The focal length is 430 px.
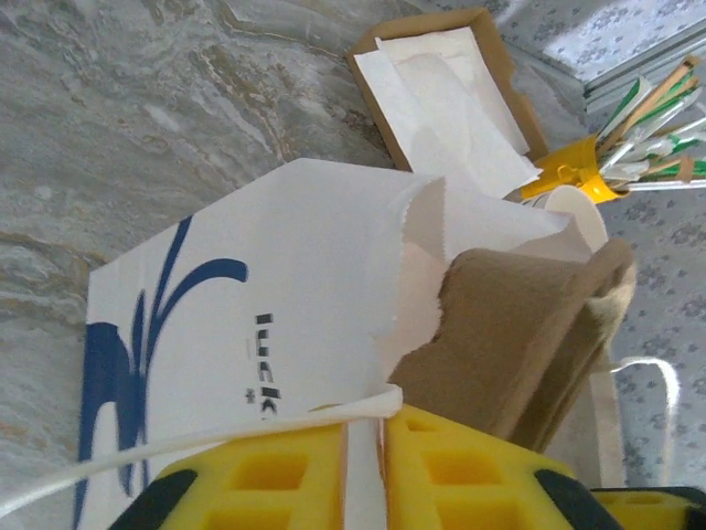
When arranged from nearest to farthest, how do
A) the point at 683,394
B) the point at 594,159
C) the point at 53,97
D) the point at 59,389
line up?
the point at 59,389 < the point at 53,97 < the point at 594,159 < the point at 683,394

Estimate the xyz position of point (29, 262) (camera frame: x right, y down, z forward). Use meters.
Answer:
(-0.243, -0.003, 0.316)

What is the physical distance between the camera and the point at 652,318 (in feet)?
2.329

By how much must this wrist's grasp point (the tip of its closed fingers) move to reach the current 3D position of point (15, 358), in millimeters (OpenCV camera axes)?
(-244, 31, 210)

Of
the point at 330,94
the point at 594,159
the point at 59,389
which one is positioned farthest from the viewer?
the point at 594,159

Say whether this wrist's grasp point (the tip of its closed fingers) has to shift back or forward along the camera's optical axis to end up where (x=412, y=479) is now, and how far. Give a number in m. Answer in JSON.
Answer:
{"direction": "back", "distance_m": 0.032}

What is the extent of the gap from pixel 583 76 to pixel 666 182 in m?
0.367

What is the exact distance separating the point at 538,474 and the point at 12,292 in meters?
0.369

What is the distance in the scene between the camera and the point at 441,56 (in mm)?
551

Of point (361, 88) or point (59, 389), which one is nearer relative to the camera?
point (59, 389)

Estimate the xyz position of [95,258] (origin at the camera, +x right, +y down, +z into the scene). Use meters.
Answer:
(-0.207, -0.005, 0.338)

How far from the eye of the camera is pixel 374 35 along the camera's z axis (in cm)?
46.7

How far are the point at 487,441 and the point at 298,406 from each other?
0.171ft

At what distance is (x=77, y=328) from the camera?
32.4 centimetres

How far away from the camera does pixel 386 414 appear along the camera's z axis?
82mm

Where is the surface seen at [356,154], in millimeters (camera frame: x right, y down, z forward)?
(-2, -125, 486)

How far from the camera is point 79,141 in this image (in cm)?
34.6

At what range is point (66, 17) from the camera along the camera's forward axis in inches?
14.04

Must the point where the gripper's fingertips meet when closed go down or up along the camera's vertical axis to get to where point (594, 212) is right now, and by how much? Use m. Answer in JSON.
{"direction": "up", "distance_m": 0.082}

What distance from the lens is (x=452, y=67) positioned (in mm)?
558

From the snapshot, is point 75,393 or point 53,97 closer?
point 75,393

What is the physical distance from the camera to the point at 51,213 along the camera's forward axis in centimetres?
32.8

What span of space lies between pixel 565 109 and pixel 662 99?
0.239m

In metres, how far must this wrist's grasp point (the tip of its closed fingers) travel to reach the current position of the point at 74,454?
0.316

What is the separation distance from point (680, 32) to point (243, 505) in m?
0.916

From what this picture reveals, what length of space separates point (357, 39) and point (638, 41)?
50.9 cm

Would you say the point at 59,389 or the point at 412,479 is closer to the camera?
the point at 412,479
